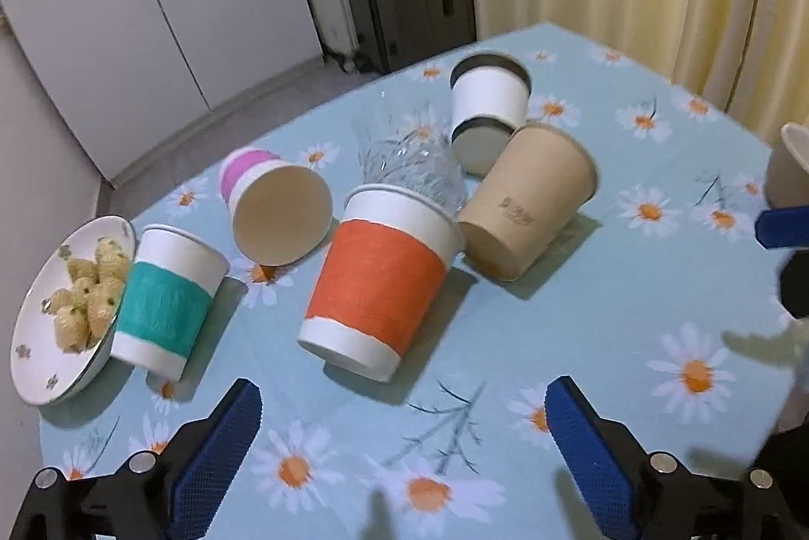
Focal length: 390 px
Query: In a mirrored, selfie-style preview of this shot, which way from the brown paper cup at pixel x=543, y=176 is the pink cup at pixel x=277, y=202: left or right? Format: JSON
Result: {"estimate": "right"}
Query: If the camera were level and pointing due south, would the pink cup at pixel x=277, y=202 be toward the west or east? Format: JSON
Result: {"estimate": "east"}
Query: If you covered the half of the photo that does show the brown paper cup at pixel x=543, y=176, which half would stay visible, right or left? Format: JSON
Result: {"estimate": "left"}
